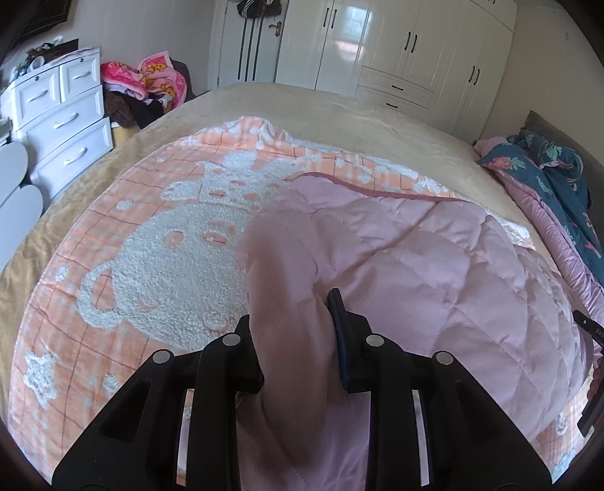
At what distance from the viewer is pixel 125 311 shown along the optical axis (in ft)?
0.56

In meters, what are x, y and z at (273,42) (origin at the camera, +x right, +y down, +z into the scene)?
(-0.321, -2.277, 1.940)

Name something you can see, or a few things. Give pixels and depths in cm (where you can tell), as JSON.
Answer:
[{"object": "pink quilted garment", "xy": [434, 272]}, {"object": "orange-and-white fleece blanket", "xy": [151, 242], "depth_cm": 23.1}]

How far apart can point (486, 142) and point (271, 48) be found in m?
2.42

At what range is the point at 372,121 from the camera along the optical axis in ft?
2.77

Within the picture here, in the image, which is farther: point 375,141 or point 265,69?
point 265,69

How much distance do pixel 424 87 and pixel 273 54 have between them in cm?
172.7

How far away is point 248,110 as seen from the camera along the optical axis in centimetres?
64.6

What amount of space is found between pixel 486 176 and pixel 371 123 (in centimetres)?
61.9

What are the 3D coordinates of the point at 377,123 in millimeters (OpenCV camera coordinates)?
(316, -489, 851)

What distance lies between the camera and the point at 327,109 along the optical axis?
2.734ft

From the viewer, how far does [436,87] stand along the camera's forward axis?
1741 mm

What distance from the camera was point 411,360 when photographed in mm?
67

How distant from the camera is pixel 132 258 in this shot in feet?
0.69

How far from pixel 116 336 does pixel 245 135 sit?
15.43 inches

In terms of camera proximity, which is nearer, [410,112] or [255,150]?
[255,150]

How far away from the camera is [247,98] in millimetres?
780

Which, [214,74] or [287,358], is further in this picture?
[214,74]
